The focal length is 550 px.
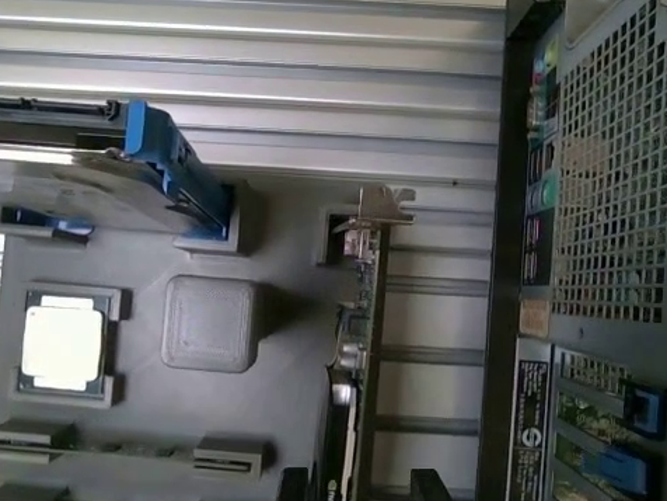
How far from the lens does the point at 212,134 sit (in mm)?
324

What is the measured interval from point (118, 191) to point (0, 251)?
0.536 feet

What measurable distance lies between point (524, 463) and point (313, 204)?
7.13 inches

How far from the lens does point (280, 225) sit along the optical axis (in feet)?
1.027

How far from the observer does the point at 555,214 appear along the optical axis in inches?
10.36

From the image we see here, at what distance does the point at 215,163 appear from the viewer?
1.056 feet

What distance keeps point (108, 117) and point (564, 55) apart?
0.210m

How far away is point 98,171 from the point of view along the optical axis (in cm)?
17.1

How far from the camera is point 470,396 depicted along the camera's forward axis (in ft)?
1.021

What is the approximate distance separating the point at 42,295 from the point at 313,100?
188 millimetres

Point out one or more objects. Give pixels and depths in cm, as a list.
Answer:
- dark grey parts holder (150, 406): 30.2 cm
- gpu (348, 395): 23.2 cm
- processor chip (63, 345): 28.9 cm

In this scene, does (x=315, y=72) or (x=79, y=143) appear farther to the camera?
(x=315, y=72)

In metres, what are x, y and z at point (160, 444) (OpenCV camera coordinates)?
(-0.097, 0.108, 0.301)

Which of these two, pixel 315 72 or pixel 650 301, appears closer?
pixel 650 301

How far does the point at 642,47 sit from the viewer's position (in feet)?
0.661

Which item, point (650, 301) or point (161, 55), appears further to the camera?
point (161, 55)

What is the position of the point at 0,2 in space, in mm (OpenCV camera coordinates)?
(-200, -149, 328)

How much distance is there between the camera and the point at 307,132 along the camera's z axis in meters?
0.324
